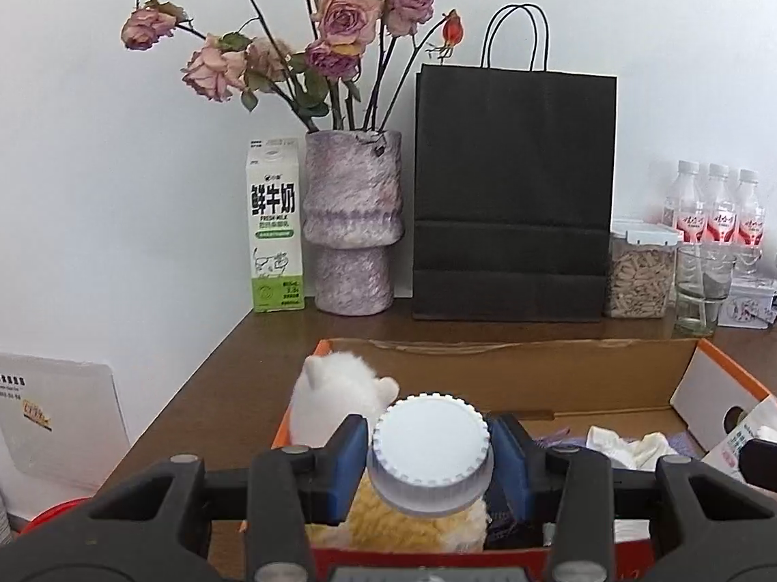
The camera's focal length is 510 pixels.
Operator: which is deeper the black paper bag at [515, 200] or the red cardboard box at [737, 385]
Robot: the black paper bag
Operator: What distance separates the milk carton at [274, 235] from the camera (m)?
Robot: 0.653 m
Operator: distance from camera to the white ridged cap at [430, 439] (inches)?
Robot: 5.6 in
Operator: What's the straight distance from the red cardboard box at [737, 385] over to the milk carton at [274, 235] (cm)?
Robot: 56.6 cm
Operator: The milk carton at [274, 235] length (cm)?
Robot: 23.7 cm
